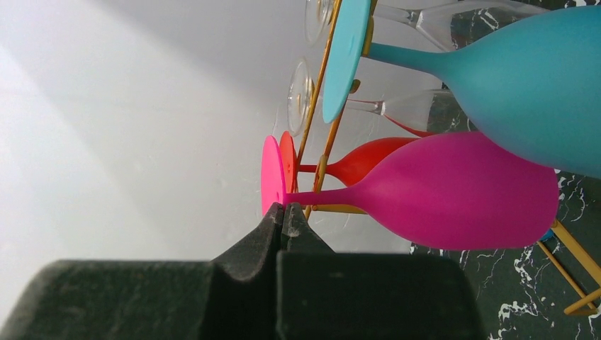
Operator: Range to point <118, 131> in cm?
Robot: 55.5
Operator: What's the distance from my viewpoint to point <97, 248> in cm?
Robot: 59.7
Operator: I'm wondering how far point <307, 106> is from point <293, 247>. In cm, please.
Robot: 19.1
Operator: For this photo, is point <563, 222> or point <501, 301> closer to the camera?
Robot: point <563, 222>
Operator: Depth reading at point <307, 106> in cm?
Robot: 26.2
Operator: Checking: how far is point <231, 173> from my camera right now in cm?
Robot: 60.4
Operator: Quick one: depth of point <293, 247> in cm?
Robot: 8.8
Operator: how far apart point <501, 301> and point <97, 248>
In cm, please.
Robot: 70.7
